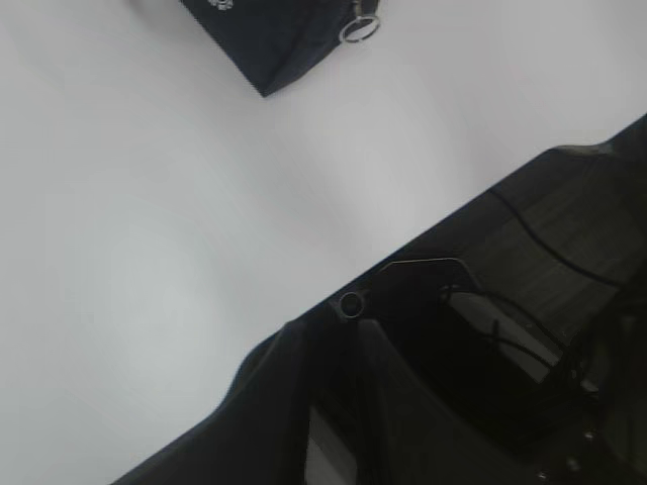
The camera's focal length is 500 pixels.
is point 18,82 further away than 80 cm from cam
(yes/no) No
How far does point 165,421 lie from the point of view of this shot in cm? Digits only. 39.1
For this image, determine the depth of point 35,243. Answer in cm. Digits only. 37.9
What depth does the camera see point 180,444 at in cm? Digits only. 39.2
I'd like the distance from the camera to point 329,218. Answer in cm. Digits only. 41.8
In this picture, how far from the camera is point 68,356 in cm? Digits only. 38.0
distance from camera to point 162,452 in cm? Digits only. 39.1
